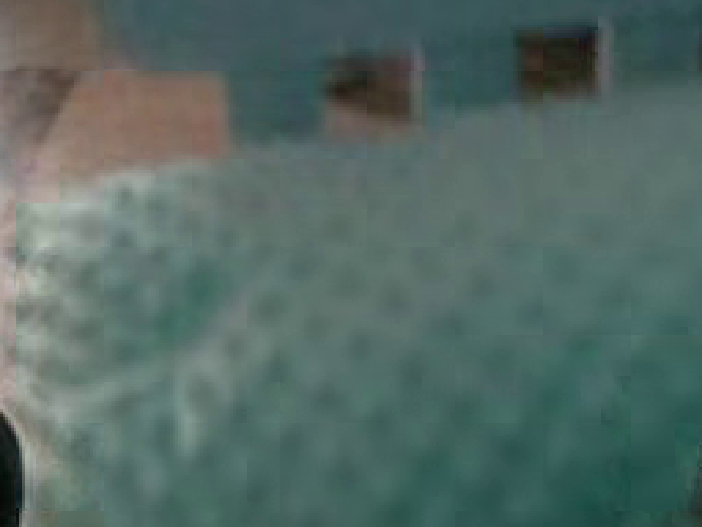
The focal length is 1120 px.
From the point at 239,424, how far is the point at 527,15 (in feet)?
0.866

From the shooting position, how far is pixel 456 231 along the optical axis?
397 millimetres

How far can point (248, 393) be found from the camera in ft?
1.169

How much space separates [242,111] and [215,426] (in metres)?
0.212

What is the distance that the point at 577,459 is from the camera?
339mm

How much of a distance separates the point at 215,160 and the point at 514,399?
0.609 feet

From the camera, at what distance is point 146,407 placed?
0.358 meters

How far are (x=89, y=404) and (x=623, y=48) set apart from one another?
0.321 m

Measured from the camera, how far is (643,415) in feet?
1.128

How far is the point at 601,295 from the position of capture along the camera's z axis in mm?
367

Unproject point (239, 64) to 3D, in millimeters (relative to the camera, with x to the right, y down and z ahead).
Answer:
(-50, -88, 508)

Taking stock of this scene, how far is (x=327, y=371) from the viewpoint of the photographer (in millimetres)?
356

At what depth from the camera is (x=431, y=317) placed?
36.7 centimetres

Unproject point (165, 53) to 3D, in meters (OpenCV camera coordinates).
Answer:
(-0.082, -0.091, 0.499)

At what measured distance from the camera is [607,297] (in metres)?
0.366

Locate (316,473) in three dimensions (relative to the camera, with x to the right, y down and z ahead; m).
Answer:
(-0.010, 0.064, 0.337)

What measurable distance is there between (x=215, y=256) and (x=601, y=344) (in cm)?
14.1
